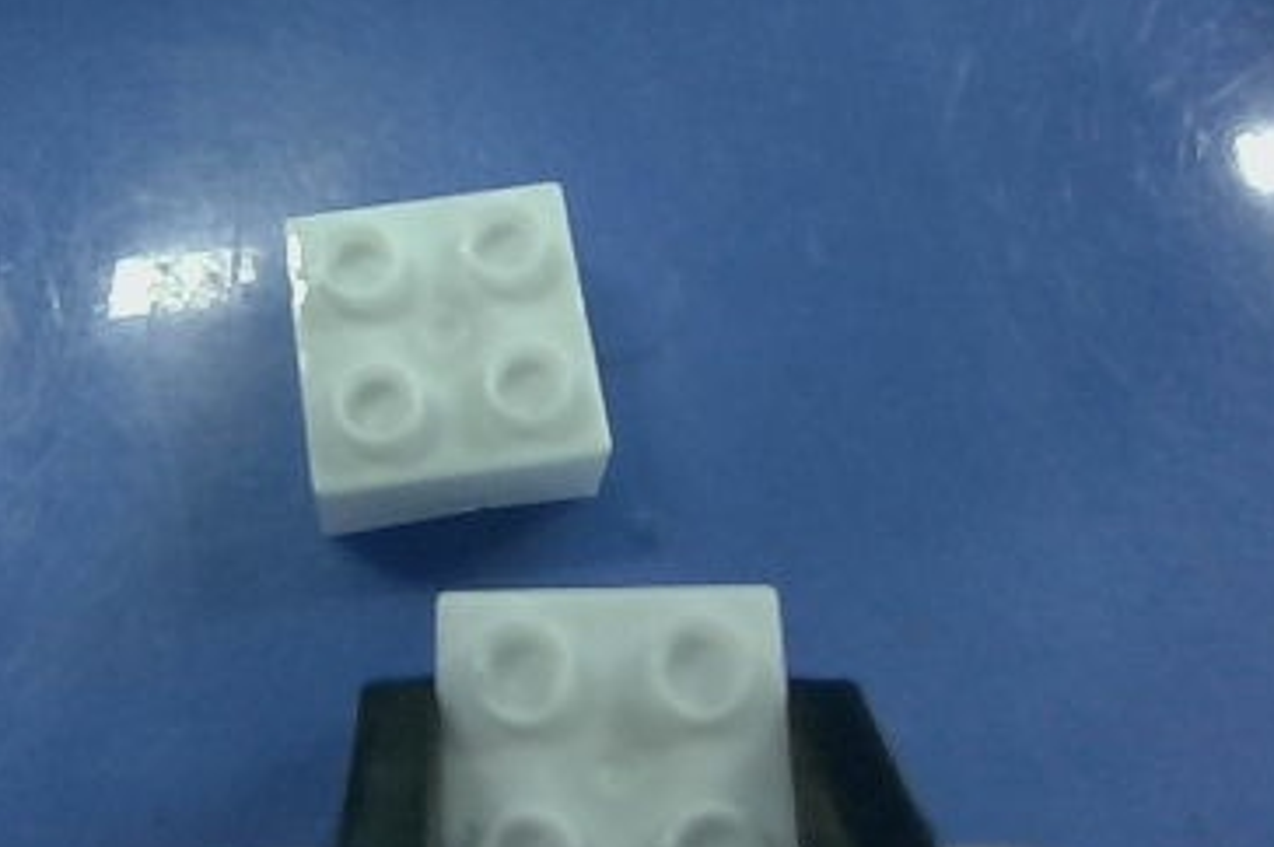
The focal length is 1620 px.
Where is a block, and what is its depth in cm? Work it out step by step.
Location: (449, 372)
Opposite edges: (422, 202), (468, 510)
Size in the image = √((468 - 422)² + (510 - 202)²) = 311 px
Physical size ≈ 3.4 cm
Distance from the camera = focal length · physical size / size in the image = 1620 · 3.4 / 311 = 17.7 cm
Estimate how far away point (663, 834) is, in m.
0.140
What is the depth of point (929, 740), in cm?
17.9
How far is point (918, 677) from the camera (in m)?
0.182
